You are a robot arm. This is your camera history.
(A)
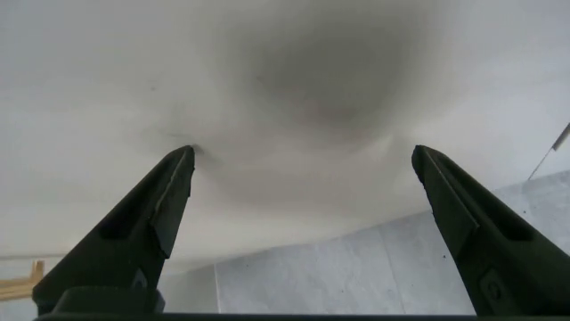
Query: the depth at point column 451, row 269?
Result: From the viewpoint of this photo, point column 451, row 269 is 58 cm away.
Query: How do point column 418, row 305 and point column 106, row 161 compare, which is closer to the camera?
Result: Comparing point column 418, row 305 with point column 106, row 161, the nearer to the camera is point column 106, row 161.
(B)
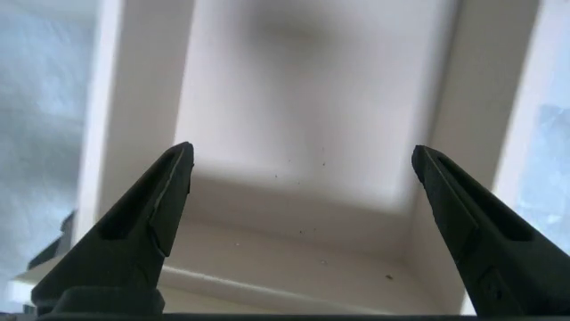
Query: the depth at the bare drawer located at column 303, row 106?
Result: The range from the camera to the bare drawer located at column 303, row 106 is 37 cm.
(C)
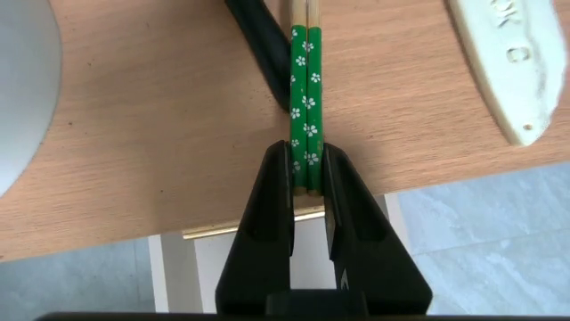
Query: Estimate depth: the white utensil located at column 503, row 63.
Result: The white utensil located at column 503, row 63 sits 15 cm from the camera.
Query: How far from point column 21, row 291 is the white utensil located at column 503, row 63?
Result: Point column 21, row 291 lies at a distance from the white utensil located at column 503, row 63 of about 126 cm.
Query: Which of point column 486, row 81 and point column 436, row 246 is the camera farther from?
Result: As for point column 486, row 81 and point column 436, row 246, the farther away is point column 436, row 246.
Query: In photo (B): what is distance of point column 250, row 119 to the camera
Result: Point column 250, row 119 has a depth from the camera of 38 cm.
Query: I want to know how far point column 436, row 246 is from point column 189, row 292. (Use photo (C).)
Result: The estimated distance from point column 189, row 292 to point column 436, row 246 is 73 cm.
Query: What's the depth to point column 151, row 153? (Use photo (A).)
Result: Point column 151, row 153 appears at a camera distance of 15 cm.
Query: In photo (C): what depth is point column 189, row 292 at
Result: From the lens, point column 189, row 292 is about 46 cm away.
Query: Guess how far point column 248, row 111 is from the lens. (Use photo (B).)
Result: The camera sees point column 248, row 111 at a depth of 37 cm.
